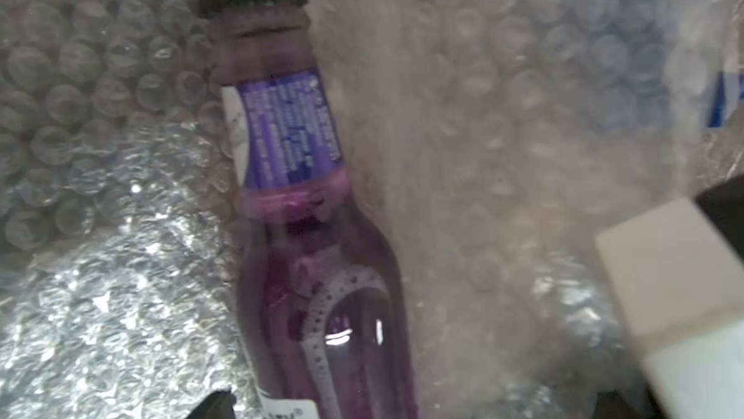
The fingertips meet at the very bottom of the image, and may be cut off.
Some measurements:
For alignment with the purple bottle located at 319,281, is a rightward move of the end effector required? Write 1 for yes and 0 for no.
0

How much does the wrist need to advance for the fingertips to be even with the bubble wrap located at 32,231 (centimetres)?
3.4 cm

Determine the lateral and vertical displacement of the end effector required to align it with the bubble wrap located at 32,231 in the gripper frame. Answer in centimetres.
left: 10.4 cm, then up: 2.4 cm

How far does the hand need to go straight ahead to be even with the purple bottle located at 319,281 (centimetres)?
2.8 cm

